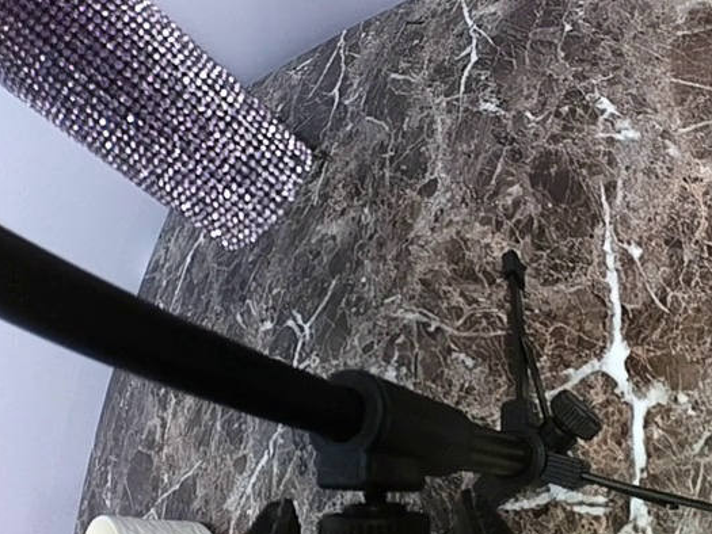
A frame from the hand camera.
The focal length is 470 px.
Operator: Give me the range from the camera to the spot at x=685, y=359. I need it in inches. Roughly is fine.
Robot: Its depth is about 7 in.
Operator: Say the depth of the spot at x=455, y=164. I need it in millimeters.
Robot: About 315 mm.
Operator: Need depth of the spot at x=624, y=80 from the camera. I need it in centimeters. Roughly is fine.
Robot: I'd say 25 cm.
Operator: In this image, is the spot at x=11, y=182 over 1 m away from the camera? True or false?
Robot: False
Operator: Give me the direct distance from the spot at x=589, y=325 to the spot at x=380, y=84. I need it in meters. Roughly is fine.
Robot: Straight line: 0.31 m.
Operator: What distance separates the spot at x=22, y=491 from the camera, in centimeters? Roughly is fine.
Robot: Around 46 cm.
